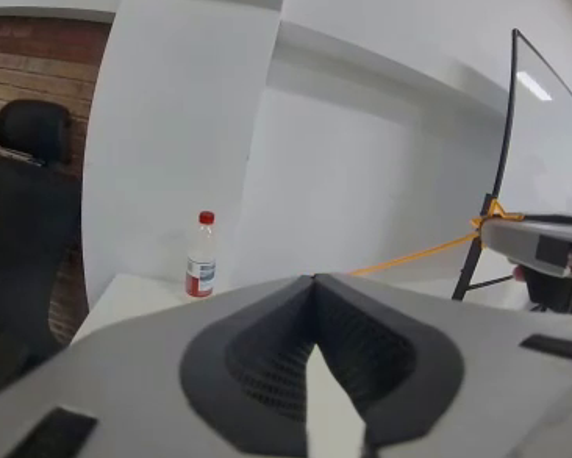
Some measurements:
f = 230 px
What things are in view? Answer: Bottle, black chair, whiteboard, orange cord, gripper, white walls
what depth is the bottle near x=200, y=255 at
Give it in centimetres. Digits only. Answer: 47.9
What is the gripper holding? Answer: Nothing that can be seen
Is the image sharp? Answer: No, it is somewhat soft, and the gripper up close is blurry.
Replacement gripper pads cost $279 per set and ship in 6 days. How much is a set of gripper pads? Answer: $279
